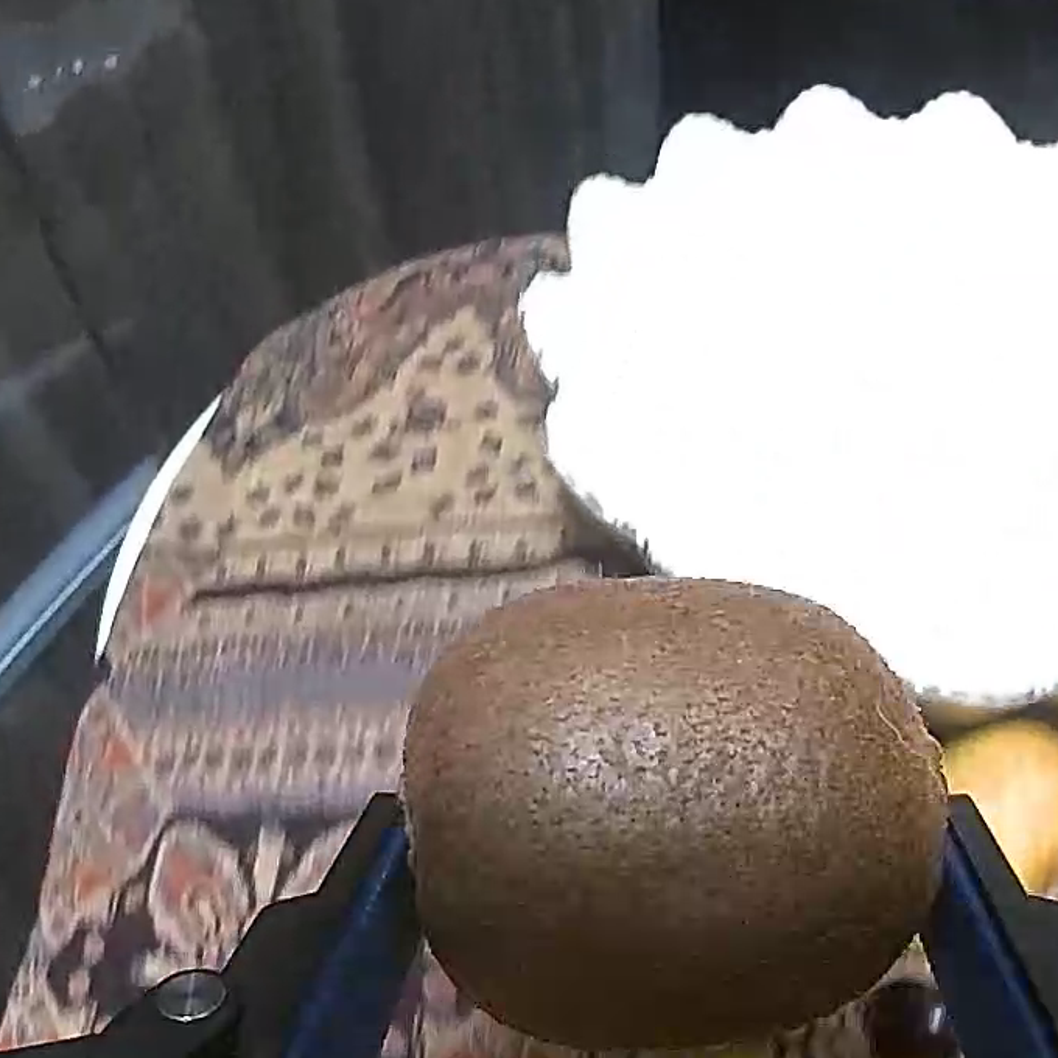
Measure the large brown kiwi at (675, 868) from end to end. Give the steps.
Actual span ≈ 5.2 cm
Opposite edges: (670, 580), (679, 1044)
Apparent span = √((679 - 670)² + (1044 - 580)²) = 464 px
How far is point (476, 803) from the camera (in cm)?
9.2
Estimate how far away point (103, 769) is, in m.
0.269
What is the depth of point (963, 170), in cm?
37.2
